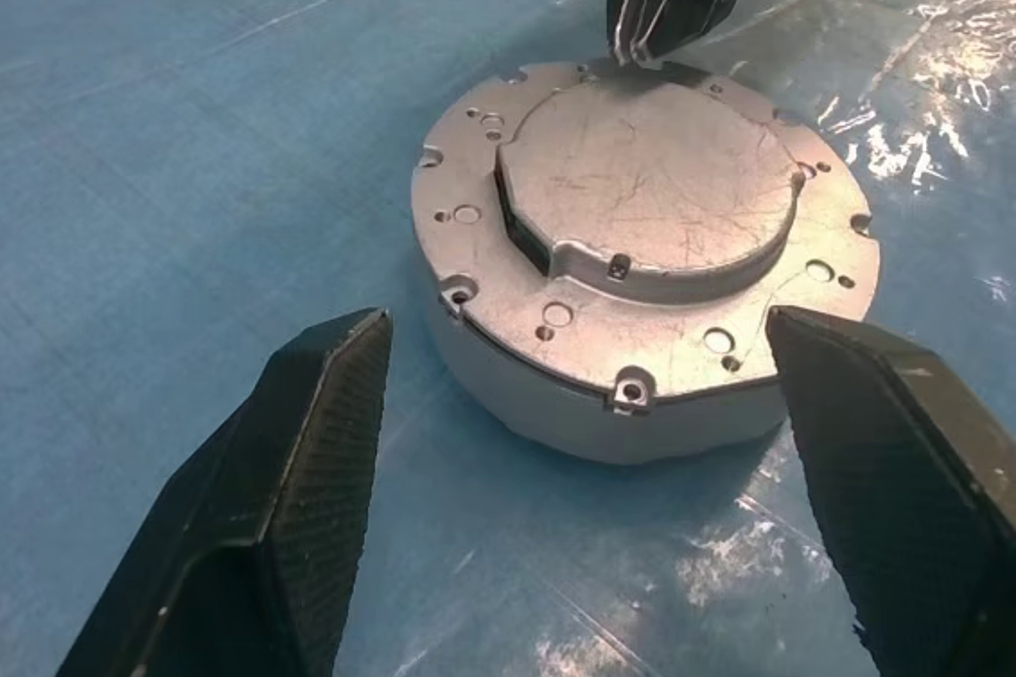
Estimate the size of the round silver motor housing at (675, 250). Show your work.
Real size ~ 8.9 cm
Opposite edges: (427, 287), (868, 223)
Apparent size = sqrt((868 - 427)**2 + (287 - 223)**2) = 446 px
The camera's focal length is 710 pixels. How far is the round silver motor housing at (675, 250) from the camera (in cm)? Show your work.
Distance from the camera = focal length * real size / apparent size = 710 * 8.9 / 446 = 14.2 cm
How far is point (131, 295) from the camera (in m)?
0.177
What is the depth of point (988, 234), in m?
0.197
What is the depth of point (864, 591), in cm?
7.6
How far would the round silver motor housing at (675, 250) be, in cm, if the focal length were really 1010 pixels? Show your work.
Distance from the camera = focal length * real size / apparent size = 1010 * 8.9 / 446 = 20.2 cm
